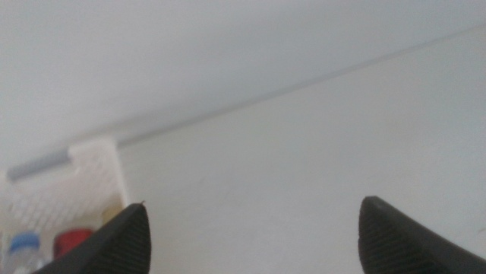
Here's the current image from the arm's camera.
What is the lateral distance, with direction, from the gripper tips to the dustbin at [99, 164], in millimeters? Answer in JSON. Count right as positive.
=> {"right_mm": -190}
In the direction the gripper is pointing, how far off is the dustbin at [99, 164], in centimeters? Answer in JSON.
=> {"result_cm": 30.7}
